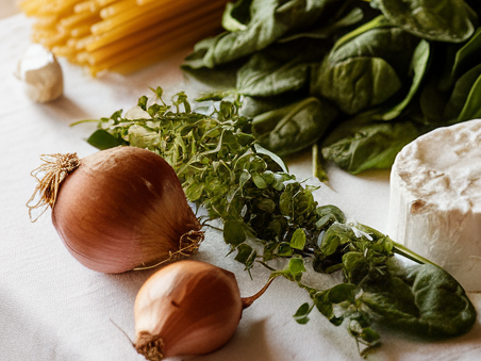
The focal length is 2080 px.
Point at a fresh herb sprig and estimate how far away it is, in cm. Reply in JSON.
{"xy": [292, 224], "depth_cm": 78.3}
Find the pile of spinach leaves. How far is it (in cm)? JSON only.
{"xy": [395, 29], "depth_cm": 86.8}
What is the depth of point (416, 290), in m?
0.746
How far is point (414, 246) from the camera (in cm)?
76.6
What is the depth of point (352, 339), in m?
0.739
